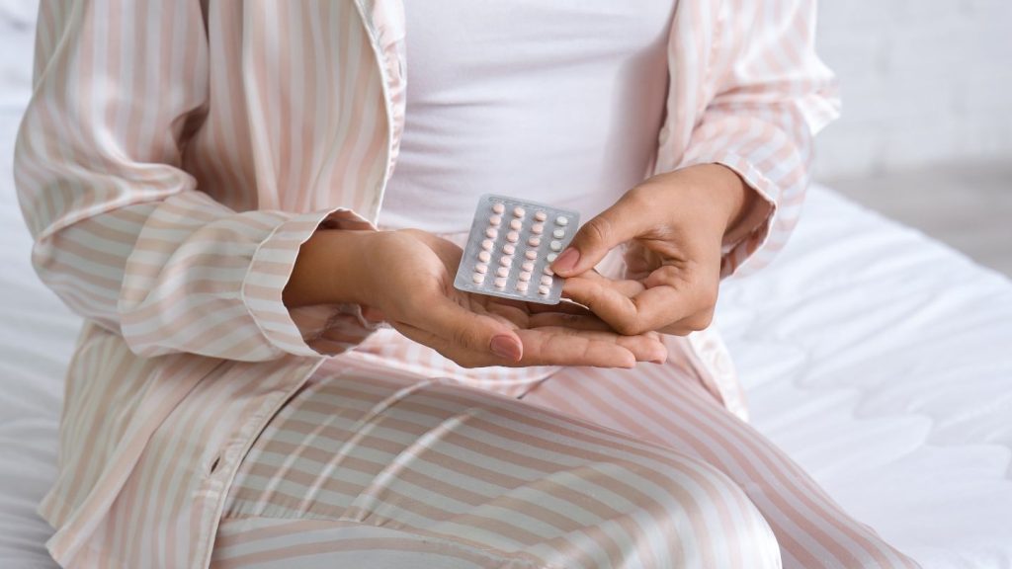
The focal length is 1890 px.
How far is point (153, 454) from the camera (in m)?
0.98
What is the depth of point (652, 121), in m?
1.15
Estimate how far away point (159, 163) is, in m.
1.03
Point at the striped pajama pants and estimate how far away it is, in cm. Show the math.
Pixel: (525, 480)
Edges: (242, 470), (915, 566)
Apparent span = √((915 - 242)² + (566 - 470)²) = 680 px
Real span ≈ 33.0 cm
Distance from the camera = focal length · real span / apparent span = 1890 · 33.0 / 680 = 91.7 cm
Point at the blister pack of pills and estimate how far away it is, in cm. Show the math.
Pixel: (515, 249)
Edges: (457, 287), (575, 211)
Apparent span = √((575 - 457)² + (287 - 211)²) = 140 px
Real span ≈ 7.0 cm
Distance from the camera = focal length · real span / apparent span = 1890 · 7.0 / 140 = 94.5 cm
